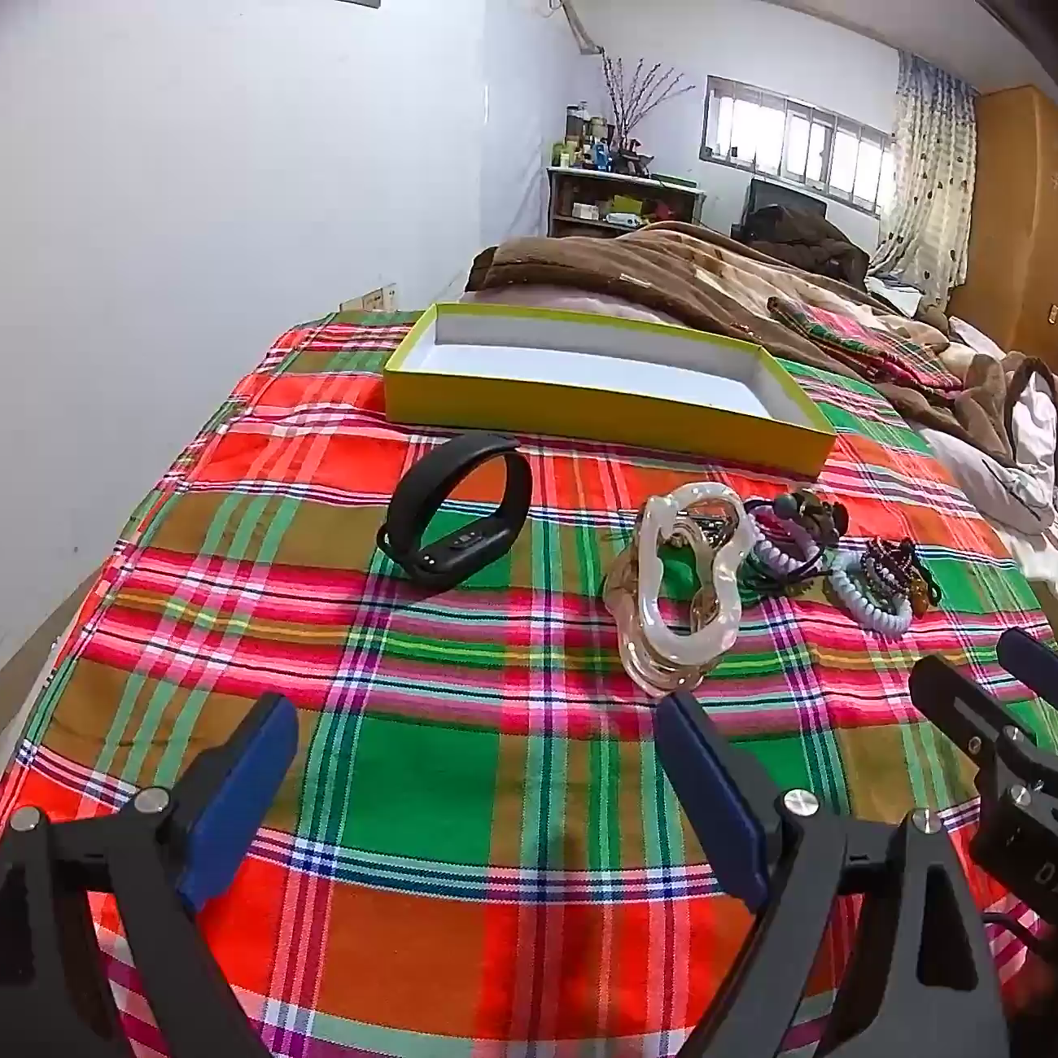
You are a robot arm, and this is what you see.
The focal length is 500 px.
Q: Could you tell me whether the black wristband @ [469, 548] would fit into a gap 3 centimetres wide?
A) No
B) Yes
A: A
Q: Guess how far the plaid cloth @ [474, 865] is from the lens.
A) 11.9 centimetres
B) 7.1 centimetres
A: A
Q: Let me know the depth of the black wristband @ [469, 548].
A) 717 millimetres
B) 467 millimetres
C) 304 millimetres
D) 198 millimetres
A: D
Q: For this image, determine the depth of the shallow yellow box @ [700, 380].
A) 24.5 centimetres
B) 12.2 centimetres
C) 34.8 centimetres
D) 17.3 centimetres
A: C
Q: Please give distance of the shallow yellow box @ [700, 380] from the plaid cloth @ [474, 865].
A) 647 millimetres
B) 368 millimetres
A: B
